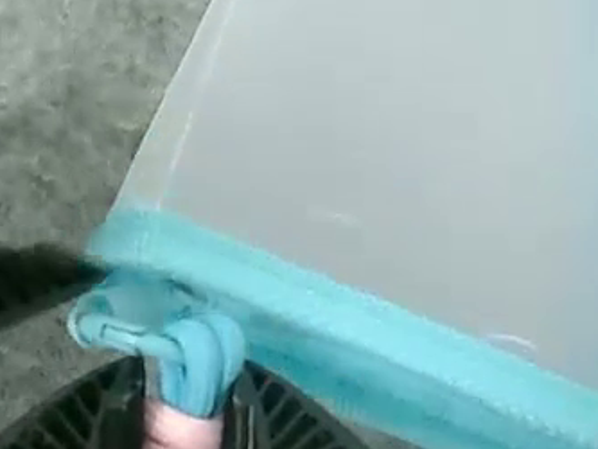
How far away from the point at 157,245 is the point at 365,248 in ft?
0.289

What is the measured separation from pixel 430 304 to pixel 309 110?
0.211ft

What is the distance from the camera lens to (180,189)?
0.731 ft

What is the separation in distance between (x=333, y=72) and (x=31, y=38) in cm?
9.0

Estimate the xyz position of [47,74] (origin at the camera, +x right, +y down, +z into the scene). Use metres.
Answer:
(-0.075, -0.045, 0.238)

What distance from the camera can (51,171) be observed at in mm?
231

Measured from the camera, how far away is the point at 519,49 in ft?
0.842

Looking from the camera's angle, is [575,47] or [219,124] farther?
[575,47]

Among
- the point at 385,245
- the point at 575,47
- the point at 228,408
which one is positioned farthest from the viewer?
the point at 575,47

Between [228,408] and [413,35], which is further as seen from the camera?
[413,35]

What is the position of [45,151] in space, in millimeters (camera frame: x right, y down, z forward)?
(-74, -21, 232)

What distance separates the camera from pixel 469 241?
233mm

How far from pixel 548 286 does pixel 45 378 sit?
0.144m

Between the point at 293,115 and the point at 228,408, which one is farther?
the point at 293,115

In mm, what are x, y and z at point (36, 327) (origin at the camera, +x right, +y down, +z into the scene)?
(-73, 29, 221)

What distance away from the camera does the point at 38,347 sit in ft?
0.723

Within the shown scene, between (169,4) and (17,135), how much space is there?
6.2 cm

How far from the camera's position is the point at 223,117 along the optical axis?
231 mm

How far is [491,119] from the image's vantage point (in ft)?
0.810

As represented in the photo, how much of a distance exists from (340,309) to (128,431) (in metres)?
0.050

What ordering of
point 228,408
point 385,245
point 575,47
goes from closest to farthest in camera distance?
1. point 228,408
2. point 385,245
3. point 575,47

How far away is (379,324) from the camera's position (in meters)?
0.157

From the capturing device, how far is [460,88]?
0.812 ft
